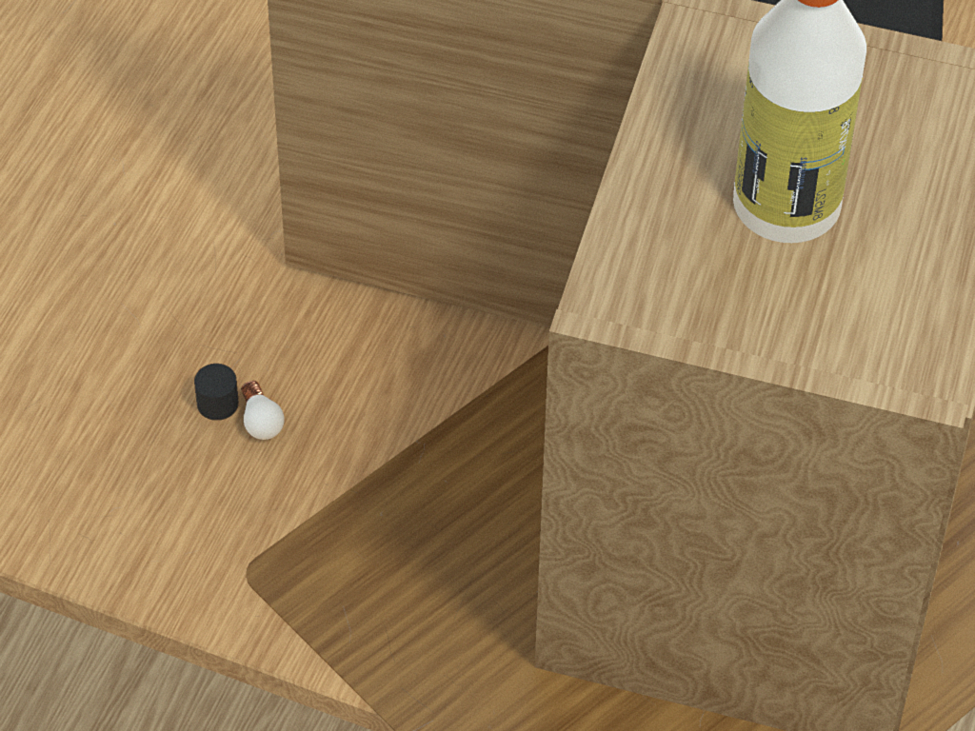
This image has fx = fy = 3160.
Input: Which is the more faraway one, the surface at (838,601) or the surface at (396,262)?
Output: The surface at (396,262) is further away.
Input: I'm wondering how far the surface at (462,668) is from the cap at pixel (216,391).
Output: ~0.9 feet
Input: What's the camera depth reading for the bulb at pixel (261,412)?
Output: Close to 7.3 feet.
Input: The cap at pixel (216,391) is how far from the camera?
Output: 7.4 feet, roughly.
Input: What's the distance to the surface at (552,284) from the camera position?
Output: Depth: 7.4 feet.
